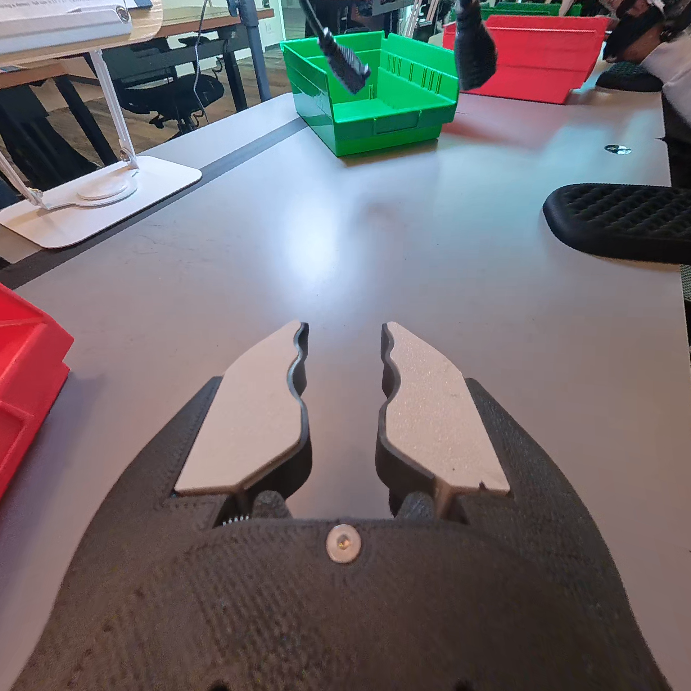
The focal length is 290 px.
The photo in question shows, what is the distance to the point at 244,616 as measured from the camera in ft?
0.14

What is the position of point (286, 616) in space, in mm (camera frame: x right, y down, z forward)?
(-9, 39, 42)

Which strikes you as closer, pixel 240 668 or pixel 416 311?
pixel 240 668

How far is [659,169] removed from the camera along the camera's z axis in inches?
15.87

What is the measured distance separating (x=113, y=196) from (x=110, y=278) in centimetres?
17.1

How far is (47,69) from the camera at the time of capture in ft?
3.49

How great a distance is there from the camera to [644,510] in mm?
161

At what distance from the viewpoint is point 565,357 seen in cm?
22.4

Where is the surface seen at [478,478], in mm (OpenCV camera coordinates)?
(29, 30, 64)

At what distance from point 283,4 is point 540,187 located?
7.09 metres

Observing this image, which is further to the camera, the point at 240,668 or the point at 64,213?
the point at 64,213

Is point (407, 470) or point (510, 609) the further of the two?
point (407, 470)

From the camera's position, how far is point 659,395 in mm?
202

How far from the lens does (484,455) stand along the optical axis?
70 mm

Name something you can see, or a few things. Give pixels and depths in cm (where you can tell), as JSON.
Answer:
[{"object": "red bin", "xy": [531, 55], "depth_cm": 55.5}, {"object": "black connector", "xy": [344, 67], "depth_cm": 29.6}, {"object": "black mesh chair armrest", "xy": [620, 220]}, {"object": "grey table", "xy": [336, 243], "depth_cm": 32.4}, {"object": "green bin", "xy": [374, 97], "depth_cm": 64.5}]

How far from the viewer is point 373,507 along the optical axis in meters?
0.17

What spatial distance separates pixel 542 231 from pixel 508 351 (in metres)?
0.19

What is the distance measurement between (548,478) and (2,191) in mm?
883
